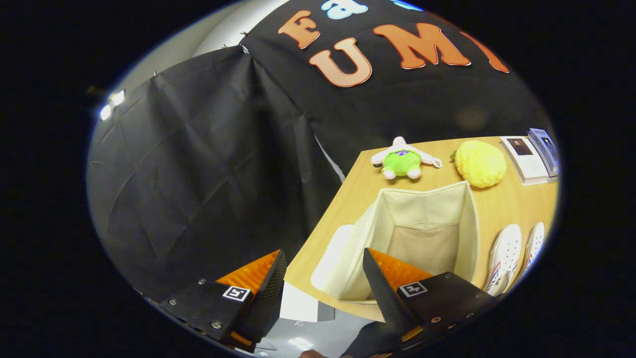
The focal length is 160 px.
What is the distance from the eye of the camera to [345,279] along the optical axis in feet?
0.716

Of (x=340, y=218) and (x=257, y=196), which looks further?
(x=257, y=196)

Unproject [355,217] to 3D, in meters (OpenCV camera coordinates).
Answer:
(0.108, 0.124, 0.536)

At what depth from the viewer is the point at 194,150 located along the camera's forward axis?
577mm

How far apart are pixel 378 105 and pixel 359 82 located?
171 millimetres

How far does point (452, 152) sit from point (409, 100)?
0.341m

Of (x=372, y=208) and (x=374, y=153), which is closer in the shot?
(x=372, y=208)

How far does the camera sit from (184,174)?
0.546 m

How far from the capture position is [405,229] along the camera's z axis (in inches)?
14.85

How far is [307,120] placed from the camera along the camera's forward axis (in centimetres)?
98.7

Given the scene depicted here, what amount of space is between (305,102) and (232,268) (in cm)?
118.1

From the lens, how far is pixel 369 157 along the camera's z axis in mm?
765

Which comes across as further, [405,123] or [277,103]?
[277,103]

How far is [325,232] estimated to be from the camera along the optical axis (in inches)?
21.59

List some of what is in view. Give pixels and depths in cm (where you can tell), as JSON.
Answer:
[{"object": "cream fabric storage box", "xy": [447, 214], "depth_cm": 27.1}, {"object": "wooden table", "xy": [516, 209]}, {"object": "yellow fuzzy ball", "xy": [480, 163]}, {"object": "white booklet", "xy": [525, 159]}]

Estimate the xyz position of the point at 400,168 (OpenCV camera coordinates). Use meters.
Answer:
(0.254, -0.064, 0.493)

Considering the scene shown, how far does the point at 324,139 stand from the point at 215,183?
74.4 cm

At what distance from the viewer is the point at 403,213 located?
342 mm
